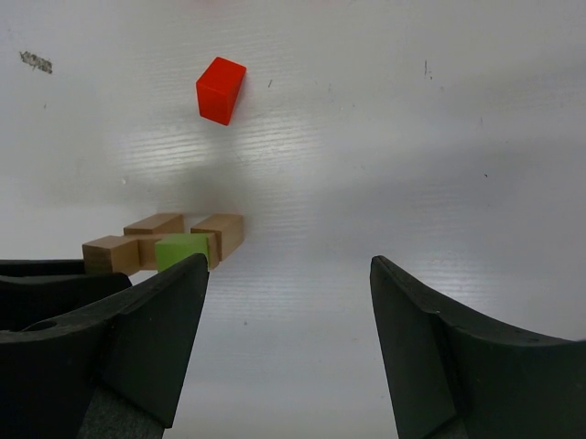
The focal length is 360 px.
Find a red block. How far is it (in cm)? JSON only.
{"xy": [218, 84], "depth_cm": 26.4}
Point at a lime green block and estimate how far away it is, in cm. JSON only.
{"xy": [176, 247], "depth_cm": 22.6}
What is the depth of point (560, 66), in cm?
24.6
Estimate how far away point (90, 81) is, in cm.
30.0
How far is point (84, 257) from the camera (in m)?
0.236
